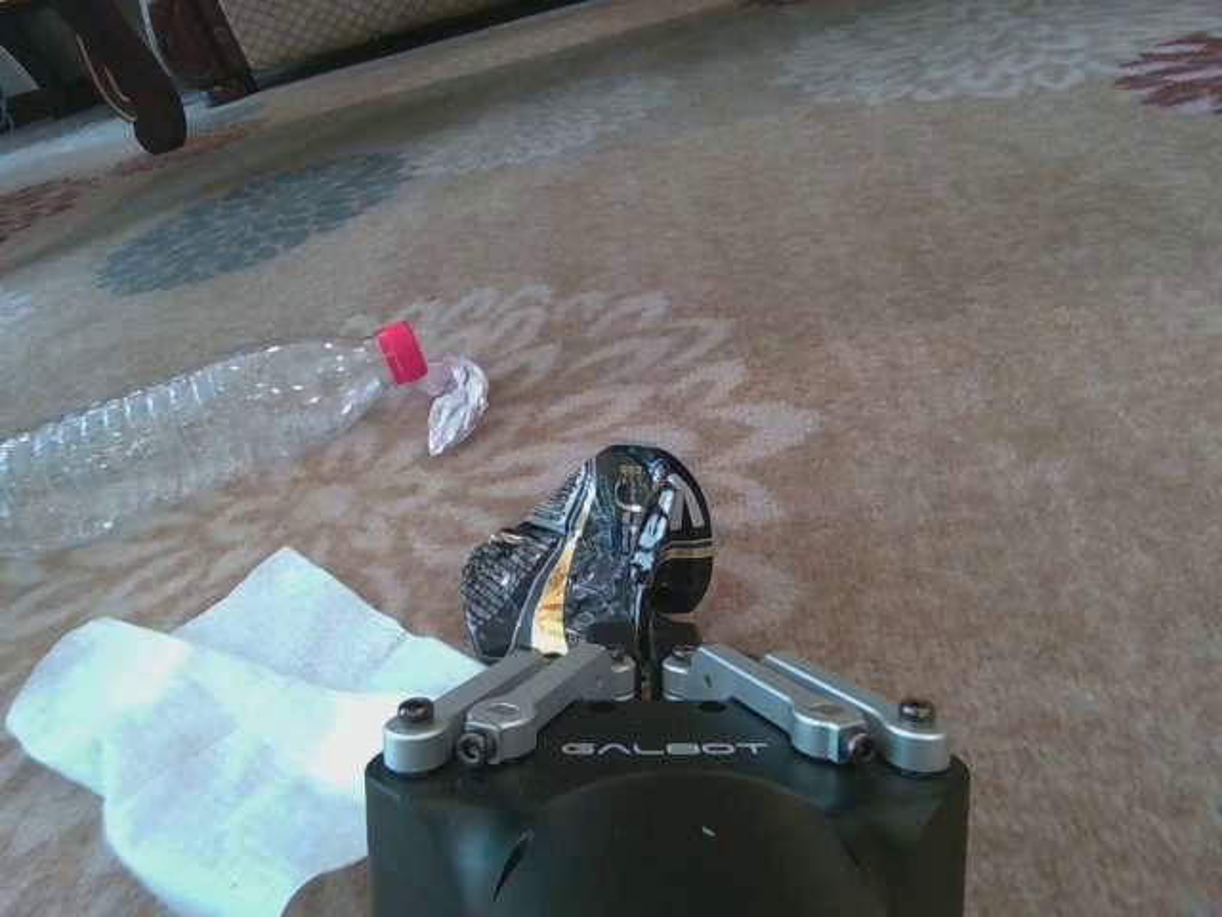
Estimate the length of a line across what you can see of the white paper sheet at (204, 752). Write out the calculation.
Actual span ~ 12.1 cm
Edge pixels: (131, 871), (318, 568)
Span in the image = sqrt((318 - 131)**2 + (871 - 568)**2) = 356 px
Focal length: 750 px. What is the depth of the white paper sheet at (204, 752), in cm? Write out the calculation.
Distance = focal length * actual span / span in the image = 750 * 12.1 / 356 = 25.5 cm
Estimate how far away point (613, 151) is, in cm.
70.2
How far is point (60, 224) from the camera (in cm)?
109.5
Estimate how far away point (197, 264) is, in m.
0.747
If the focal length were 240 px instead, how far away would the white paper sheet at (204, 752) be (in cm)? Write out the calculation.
Distance = focal length * actual span / span in the image = 240 * 12.1 / 356 = 8.2 cm
